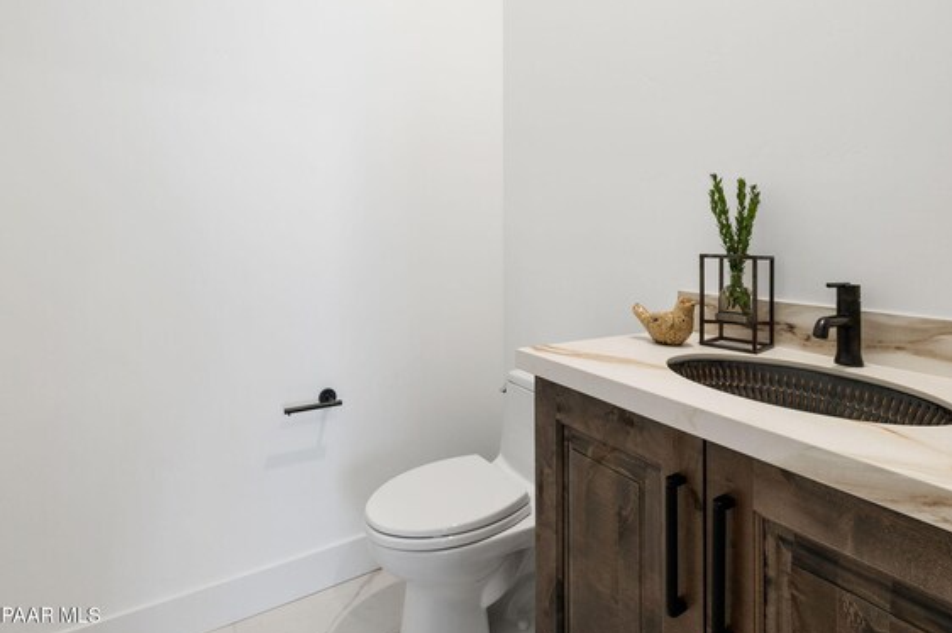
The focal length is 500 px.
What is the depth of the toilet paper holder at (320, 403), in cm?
168.3
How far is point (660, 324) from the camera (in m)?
1.13
